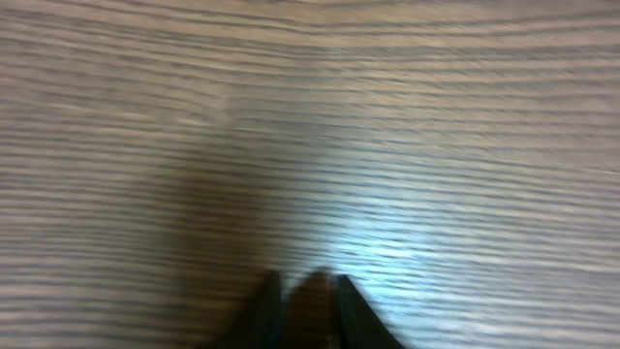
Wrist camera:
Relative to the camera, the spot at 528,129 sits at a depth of 13 centimeters.
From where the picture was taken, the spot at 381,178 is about 12 centimeters away.
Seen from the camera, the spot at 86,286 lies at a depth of 10 centimeters.
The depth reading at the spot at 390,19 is 13 centimeters.
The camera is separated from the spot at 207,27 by 13 centimeters.
